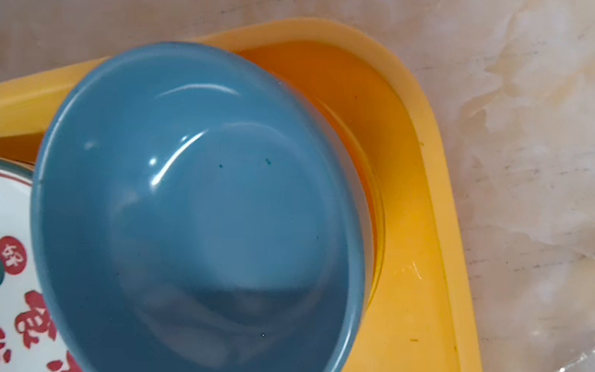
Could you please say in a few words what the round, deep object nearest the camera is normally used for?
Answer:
Holding or serving food
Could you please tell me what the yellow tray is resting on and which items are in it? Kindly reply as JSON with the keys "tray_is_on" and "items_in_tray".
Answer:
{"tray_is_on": "a beige marbled surface", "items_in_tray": ["a blue bowl", "a white dish with red markings"]}
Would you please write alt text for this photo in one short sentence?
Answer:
A glossy blue bowl and part of a patterned white dish sit in a yellow tray, seen from above.
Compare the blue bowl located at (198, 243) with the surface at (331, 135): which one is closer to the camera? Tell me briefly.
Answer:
Looks like the surface at (331, 135).
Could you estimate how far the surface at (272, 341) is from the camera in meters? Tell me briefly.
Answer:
0.184 m, roughly.
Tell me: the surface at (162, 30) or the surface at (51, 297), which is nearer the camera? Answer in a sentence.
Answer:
That would be the surface at (51, 297).
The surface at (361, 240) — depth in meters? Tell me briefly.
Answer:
Depth: 0.136 m.
